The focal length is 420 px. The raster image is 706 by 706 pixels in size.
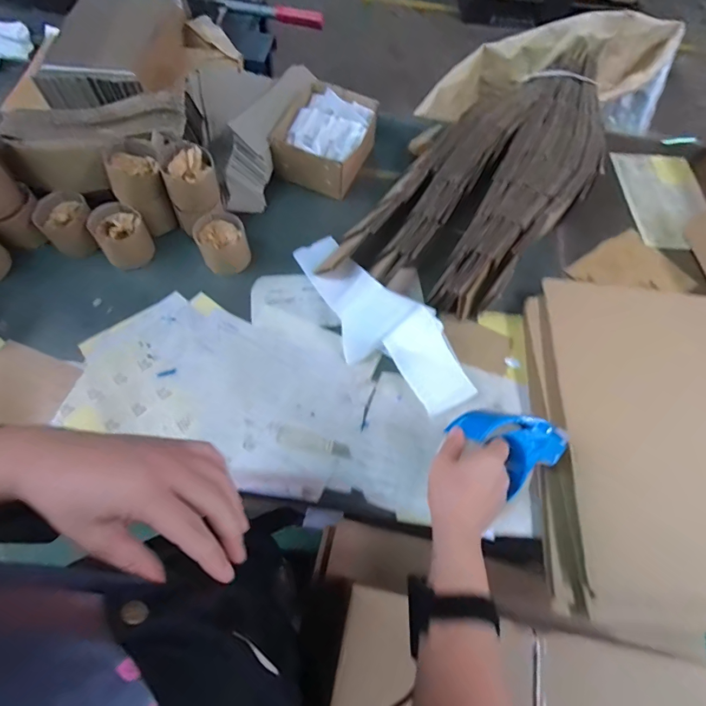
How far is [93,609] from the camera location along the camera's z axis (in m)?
0.230

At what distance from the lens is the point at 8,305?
2.232ft

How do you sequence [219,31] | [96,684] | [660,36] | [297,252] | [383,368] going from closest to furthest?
[96,684]
[383,368]
[297,252]
[219,31]
[660,36]

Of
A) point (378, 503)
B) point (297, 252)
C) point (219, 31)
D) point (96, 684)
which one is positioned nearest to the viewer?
point (96, 684)

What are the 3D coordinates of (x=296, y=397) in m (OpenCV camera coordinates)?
(-0.086, 0.067, 0.642)

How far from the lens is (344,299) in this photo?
696mm

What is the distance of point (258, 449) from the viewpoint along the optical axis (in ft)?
1.990

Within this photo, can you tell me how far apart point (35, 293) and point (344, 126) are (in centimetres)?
61.5

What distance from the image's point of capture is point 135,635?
237 mm

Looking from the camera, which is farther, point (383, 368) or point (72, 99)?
point (72, 99)

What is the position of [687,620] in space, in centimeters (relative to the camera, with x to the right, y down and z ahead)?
(43.9, 35.2, 55.3)

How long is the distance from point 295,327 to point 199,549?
450mm

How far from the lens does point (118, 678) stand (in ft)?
0.674

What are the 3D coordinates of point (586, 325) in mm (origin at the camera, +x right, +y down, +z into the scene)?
(361, -42, 651)

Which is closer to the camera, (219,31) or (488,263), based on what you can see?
(488,263)

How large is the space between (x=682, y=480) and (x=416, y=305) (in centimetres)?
43.9

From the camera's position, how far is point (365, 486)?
23.14 inches

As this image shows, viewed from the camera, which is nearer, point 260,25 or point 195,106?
point 195,106

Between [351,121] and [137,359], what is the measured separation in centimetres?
58.2

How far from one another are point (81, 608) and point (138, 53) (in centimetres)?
96.2

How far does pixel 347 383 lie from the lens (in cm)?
65.6

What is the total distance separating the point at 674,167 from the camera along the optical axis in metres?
0.888

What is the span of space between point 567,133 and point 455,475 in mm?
755
